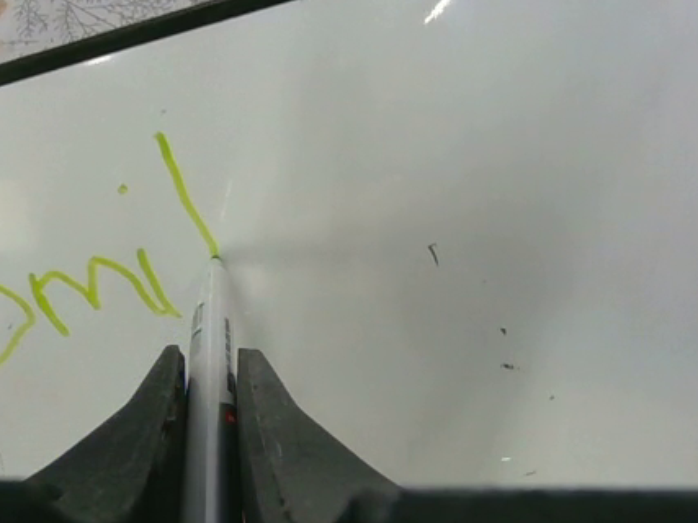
Question: From the camera's point of view, is the surface at (391,388) more than 56 centimeters away?
Answer: No

Question: Checking: how far is the surface at (38,425) from my camera right now? No need to be exact.
Answer: 23 centimeters

Question: Report the point-to-point distance between the surface at (38,425) and the surface at (267,376). No need to be exact.
Answer: 15 centimeters

Question: Let me know the depth of the surface at (267,376). No need to be exact.
Answer: 12 centimeters

